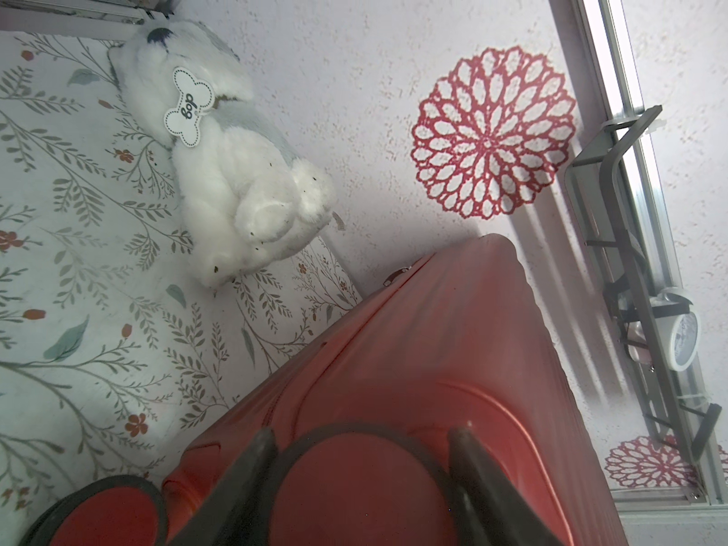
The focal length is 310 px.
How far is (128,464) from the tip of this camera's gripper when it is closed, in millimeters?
198

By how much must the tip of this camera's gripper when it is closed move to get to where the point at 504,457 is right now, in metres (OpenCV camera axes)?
(0.045, 0.008, 0.006)

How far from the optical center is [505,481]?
0.225 feet

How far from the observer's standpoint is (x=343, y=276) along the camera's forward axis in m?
0.501

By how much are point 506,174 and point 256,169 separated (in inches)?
13.30

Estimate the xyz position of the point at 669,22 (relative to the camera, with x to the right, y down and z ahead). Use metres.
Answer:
(0.314, -0.241, 0.305)

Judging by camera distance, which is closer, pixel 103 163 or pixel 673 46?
pixel 103 163

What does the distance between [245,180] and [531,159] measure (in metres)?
0.365

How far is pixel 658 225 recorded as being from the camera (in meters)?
0.366

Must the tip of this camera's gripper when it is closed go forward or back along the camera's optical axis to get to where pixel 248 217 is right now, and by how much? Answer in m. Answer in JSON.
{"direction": "forward", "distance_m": 0.148}

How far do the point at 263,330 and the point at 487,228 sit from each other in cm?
35.0

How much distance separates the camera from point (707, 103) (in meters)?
0.326

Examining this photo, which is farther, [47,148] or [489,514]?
[47,148]

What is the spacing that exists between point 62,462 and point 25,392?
43 millimetres

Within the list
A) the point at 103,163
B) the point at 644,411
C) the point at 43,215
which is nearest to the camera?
the point at 43,215

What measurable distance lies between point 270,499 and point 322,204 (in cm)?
24.8

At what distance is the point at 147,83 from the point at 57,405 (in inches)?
9.52

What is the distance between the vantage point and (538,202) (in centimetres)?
43.0

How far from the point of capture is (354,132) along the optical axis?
45.4cm

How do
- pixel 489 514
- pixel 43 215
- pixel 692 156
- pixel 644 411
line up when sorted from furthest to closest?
pixel 644 411 > pixel 692 156 > pixel 43 215 > pixel 489 514

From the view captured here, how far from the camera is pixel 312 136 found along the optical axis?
0.472m

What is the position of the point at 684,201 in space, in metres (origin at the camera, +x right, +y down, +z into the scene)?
(0.404, -0.084, 0.375)

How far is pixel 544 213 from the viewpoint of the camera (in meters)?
0.434

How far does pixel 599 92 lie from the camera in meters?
0.342

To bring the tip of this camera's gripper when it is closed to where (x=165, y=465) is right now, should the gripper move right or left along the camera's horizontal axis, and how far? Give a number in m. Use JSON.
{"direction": "left", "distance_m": 0.141}

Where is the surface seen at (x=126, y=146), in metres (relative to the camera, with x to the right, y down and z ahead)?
(-0.219, -0.109, 0.284)

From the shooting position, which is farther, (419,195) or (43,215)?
(419,195)
